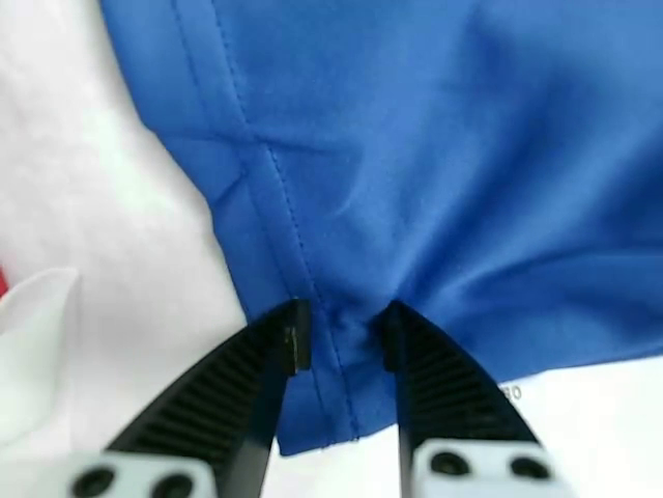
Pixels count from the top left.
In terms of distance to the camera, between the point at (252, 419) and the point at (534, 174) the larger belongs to the point at (534, 174).
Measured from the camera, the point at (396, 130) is 0.11 meters away.
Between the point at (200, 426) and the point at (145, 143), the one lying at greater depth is the point at (145, 143).
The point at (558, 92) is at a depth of 0.11 meters.
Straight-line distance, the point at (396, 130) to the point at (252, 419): 0.07 meters.
